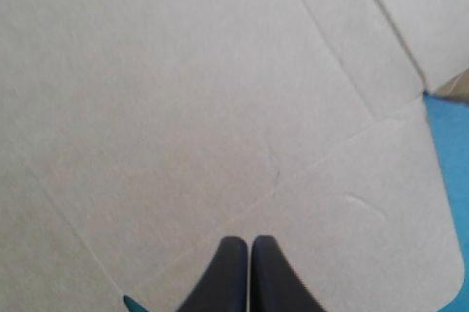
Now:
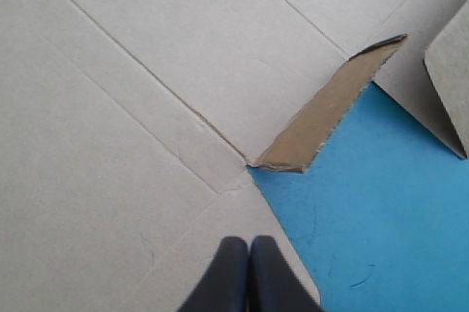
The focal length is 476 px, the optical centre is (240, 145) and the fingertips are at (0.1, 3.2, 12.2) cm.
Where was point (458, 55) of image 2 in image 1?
out of view
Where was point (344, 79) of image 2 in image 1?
out of view
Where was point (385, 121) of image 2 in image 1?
out of view
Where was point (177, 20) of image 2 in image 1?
out of view
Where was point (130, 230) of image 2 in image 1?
[257, 136]
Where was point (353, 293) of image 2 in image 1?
out of view
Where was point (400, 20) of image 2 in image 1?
out of view
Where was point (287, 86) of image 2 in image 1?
out of view
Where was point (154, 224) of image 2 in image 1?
[288, 137]
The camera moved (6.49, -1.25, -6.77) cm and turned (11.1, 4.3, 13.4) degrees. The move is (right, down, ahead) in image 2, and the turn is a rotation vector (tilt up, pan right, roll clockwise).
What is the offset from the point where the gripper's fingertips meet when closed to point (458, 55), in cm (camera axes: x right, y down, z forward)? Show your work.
In image 1: out of view, so can't triangulate
Depth by eye ≈ 28.1 cm
Right of the camera ≈ 12.7 cm
Down from the camera ≈ -5.3 cm
From the fingertips = (right, down, depth) − fingertips = (12.7, -5.3, 28.1) − (0.1, 3.2, 12.2) = (12.6, -8.5, 15.9) cm
Is that point where the fingertips would close? no
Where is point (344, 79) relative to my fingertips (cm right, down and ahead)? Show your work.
In image 1: out of view, so can't triangulate
Depth by eye ≈ 28.6 cm
Right of the camera = (x − centre x) × depth / focal length = (344 − 240) × 28.6 / 476 = 6.2 cm
Down from the camera = (y − centre y) × depth / focal length = (79 − 145) × 28.6 / 476 = -4.0 cm
From the fingertips = (right, down, depth) − fingertips = (6.2, -4.0, 28.6) − (0.1, 3.2, 12.2) = (6.1, -7.2, 16.4) cm
Is that point where the fingertips would close? no
